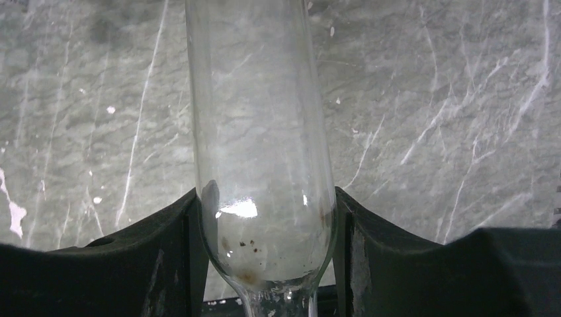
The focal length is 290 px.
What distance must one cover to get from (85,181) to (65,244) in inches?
2.92

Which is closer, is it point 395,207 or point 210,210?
point 210,210

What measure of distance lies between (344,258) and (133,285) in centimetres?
7.7

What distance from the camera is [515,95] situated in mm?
306

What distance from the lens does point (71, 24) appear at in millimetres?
257

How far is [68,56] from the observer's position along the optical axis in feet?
0.862

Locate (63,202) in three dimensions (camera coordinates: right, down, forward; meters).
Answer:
(-0.227, 0.046, 0.290)

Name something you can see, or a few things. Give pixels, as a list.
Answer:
- clear glass bottle [258, 99]

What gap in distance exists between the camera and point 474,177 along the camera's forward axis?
1.058 ft

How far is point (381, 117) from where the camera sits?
29.9 cm

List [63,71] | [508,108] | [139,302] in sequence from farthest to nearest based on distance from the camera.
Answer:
[508,108] > [63,71] > [139,302]

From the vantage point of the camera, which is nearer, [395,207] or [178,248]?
[178,248]

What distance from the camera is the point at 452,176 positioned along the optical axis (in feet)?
1.049

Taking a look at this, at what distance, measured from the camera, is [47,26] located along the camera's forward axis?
0.256 metres

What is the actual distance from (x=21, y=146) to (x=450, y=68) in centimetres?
43.5

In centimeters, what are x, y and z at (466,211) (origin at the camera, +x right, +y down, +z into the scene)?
(21.0, 6.3, 33.1)

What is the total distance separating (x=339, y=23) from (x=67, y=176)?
0.309m

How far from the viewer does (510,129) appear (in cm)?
31.4
